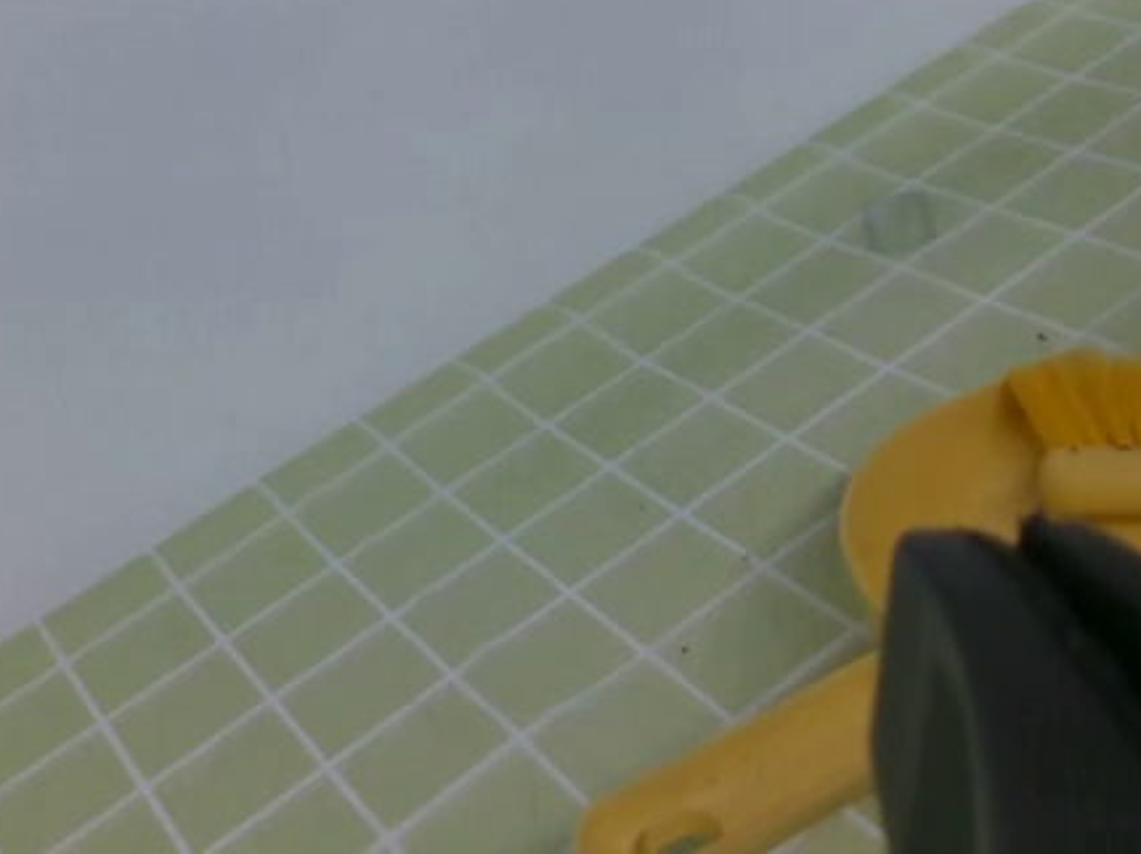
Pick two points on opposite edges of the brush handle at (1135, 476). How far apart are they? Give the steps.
True size ≈ 2.1 cm
Edge pixels: (1135, 449), (1135, 518)
Size in pixels = 518 − 449 = 69 px
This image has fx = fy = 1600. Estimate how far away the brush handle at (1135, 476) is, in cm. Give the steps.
Depth = focal length × true size / size in pixels = 1600 × 2.1 / 69 = 48.7 cm
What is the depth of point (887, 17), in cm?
71.5
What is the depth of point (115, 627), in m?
0.577
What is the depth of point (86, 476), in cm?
57.9
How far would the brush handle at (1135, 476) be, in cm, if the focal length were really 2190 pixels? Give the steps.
Depth = focal length × true size / size in pixels = 2190 × 2.1 / 69 = 66.7 cm
